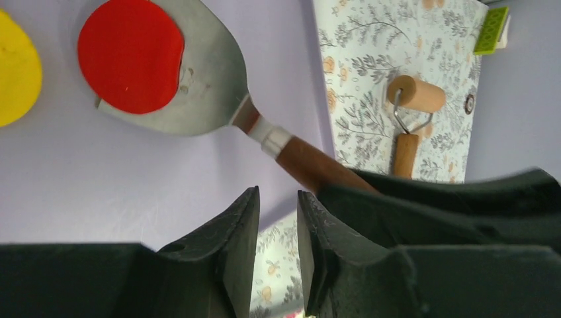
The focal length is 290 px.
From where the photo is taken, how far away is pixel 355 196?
15.1 cm

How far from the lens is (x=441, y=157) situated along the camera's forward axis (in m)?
0.53

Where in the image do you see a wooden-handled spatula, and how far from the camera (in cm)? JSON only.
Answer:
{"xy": [198, 86], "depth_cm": 17.5}

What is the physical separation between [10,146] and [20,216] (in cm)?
4.1

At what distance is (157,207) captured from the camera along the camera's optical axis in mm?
212

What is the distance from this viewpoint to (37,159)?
0.16m

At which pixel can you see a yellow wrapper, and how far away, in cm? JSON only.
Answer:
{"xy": [16, 66], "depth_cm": 14.6}

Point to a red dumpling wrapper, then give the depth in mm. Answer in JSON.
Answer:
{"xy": [129, 54], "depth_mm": 161}

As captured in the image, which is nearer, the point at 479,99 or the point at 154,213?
the point at 154,213

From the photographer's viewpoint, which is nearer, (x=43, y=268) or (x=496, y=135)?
(x=43, y=268)

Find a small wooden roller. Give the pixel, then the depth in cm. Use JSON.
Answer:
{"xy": [415, 94], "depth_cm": 35.3}

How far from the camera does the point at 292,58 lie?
0.27 metres

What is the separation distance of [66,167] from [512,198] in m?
0.26

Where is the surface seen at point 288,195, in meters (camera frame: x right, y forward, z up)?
(0.006, 0.295, -0.035)

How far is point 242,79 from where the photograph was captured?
0.582 feet

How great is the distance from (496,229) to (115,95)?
21.1cm

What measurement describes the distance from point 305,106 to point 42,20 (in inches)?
8.10

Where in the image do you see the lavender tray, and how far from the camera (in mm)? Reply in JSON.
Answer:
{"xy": [99, 172], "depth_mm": 184}

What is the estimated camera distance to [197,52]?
168mm

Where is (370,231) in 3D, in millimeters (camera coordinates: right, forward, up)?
(48, 153, -37)

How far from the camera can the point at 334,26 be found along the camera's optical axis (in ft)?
0.98

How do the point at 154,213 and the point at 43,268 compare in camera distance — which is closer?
the point at 43,268
